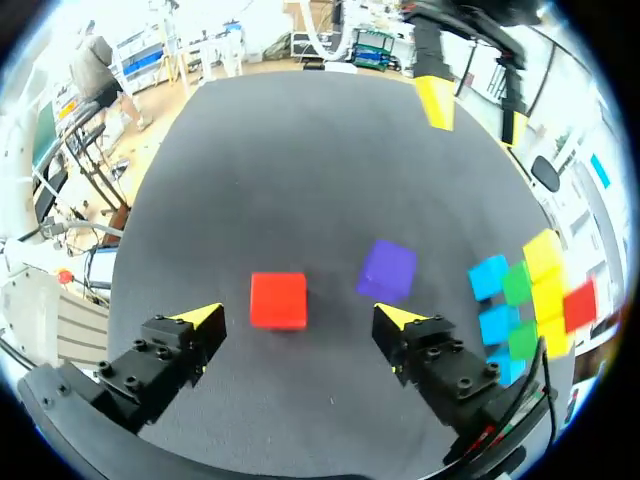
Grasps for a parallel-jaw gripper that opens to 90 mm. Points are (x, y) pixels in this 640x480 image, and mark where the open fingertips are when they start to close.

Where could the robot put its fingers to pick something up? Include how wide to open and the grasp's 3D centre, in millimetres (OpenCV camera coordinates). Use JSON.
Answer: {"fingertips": [[241, 305], [321, 306]], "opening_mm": 52, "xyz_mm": [-16, 47, 129]}

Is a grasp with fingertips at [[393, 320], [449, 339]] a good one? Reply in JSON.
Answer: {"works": false, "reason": "misses"}

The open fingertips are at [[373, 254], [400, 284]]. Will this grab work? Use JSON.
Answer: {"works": false, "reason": "too_narrow"}

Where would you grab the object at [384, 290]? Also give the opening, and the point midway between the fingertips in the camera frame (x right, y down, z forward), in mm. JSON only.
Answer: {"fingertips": [[346, 263], [411, 289]], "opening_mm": 54, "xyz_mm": [52, 31, 142]}

